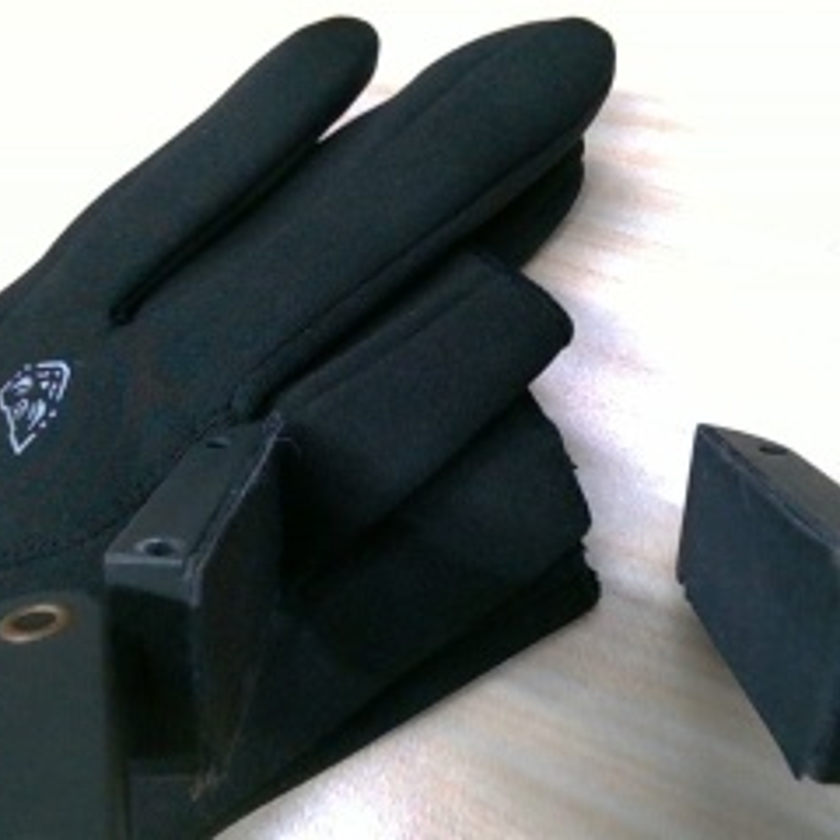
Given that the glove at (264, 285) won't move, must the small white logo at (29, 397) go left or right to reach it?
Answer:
Right.
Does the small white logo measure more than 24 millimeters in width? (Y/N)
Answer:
N.
